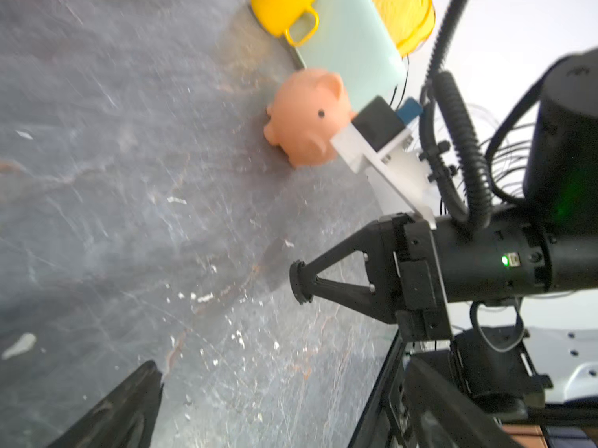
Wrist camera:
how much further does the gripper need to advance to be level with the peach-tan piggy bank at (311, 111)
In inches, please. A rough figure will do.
Approximately 10 inches
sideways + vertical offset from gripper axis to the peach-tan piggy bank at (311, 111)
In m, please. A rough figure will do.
Right 0.03 metres, up 0.05 metres
